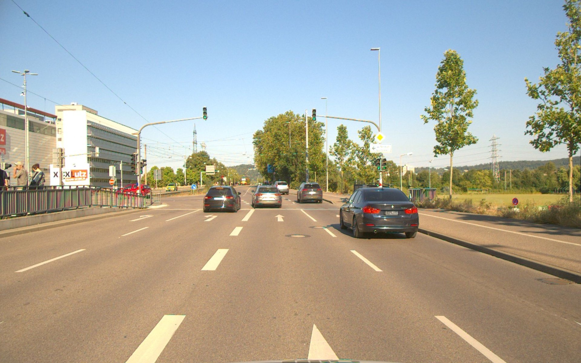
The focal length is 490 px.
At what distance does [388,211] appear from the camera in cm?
1293

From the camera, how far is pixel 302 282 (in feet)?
25.0

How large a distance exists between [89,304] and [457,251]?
8.26 m

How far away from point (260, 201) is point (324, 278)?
2297cm

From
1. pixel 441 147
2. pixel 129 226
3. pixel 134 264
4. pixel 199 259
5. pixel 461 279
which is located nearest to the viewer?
pixel 461 279

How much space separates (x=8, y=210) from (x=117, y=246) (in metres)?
5.35

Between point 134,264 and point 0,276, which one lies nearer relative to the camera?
point 0,276

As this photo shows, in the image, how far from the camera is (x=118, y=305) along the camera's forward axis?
6222 millimetres

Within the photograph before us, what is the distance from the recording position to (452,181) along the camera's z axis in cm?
2842

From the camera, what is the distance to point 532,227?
1491 cm

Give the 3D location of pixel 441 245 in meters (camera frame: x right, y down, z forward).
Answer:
(3.78, 1.64, 12.59)

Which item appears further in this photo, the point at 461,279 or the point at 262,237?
the point at 262,237

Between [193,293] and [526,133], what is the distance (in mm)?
14530

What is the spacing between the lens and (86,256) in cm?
1031

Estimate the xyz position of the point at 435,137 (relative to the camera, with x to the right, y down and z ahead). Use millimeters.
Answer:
(8267, -2323, 28781)

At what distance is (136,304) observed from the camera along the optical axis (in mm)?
6300

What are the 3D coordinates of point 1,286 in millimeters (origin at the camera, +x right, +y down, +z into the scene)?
(-4430, 1558, 7368)

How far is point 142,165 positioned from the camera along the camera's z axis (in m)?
34.2

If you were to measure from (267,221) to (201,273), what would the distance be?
12292 mm

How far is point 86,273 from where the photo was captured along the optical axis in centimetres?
839

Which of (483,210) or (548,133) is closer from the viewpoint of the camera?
(548,133)

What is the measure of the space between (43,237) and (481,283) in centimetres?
1218

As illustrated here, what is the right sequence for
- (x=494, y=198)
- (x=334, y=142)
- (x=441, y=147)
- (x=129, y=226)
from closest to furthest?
(x=129, y=226)
(x=494, y=198)
(x=441, y=147)
(x=334, y=142)
